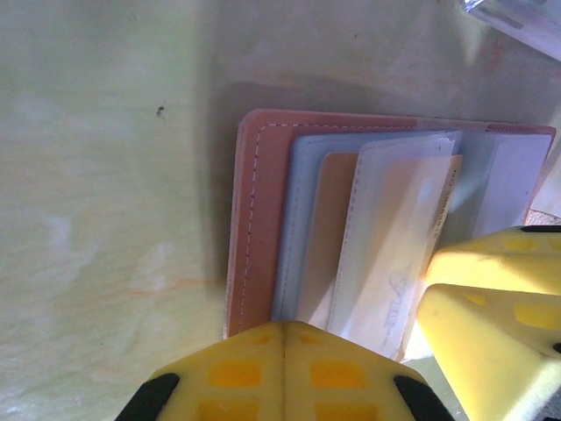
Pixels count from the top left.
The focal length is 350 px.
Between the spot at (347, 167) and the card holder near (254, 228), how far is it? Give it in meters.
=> 0.026 m
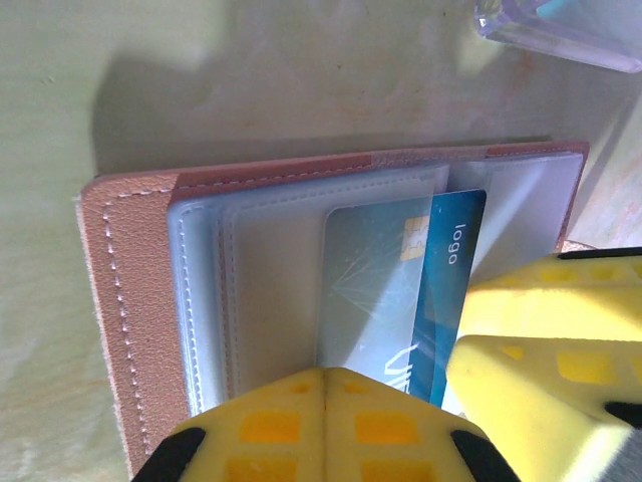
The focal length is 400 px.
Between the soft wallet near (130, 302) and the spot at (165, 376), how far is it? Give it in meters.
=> 0.018 m
